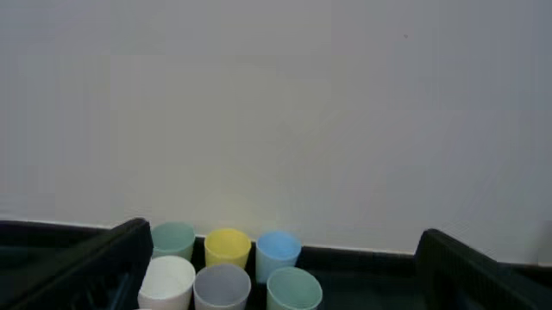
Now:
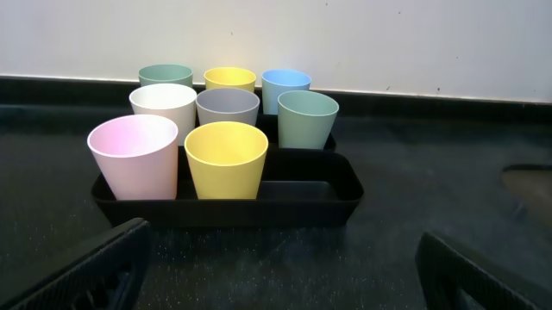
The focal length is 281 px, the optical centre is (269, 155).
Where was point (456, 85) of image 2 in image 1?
hidden
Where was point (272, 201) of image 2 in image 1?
out of view
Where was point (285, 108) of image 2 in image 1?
[273, 298]
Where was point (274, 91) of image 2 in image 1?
[266, 264]
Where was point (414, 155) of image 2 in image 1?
out of view
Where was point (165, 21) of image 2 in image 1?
[176, 187]
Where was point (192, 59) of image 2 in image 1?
[196, 217]
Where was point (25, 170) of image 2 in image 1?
out of view
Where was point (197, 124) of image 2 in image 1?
[191, 304]
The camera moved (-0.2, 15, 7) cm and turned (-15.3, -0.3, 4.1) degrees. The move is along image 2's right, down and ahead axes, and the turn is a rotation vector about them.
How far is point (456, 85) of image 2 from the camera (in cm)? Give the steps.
In image 1: hidden, so can't triangulate
Depth by eye ~ 54.2 cm
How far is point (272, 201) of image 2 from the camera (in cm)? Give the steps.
In image 1: out of view, so can't triangulate
Depth by eye ~ 27.0 cm
